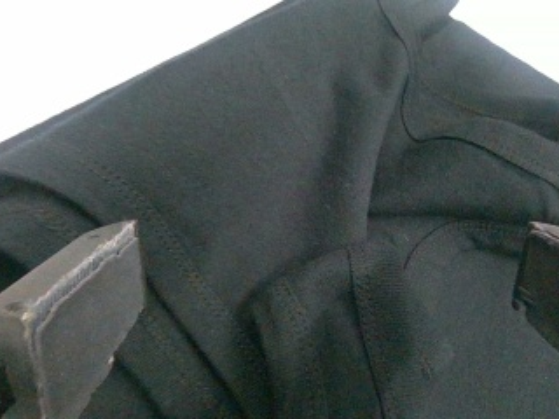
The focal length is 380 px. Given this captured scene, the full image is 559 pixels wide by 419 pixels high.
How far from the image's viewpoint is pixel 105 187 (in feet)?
0.395

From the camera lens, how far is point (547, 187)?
19.3cm

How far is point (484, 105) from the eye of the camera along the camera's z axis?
0.224m

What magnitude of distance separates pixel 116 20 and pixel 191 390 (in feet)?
0.632

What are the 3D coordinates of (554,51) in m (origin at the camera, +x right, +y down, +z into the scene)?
(0.214, -0.123, 0.284)

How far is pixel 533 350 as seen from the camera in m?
0.155

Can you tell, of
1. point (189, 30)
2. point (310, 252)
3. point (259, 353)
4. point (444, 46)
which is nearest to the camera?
point (259, 353)

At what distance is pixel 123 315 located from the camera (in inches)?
3.23

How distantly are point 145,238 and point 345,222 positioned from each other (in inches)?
3.28

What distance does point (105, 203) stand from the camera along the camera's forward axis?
11.4cm

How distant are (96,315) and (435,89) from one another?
0.719 feet

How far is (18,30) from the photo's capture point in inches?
7.55

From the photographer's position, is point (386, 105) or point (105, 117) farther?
point (386, 105)

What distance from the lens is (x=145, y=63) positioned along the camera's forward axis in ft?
0.645

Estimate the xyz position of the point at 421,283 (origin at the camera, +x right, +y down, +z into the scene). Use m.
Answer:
(0.061, 0.032, 0.160)

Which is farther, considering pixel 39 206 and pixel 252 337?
pixel 252 337

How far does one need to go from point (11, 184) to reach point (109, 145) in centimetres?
3.0
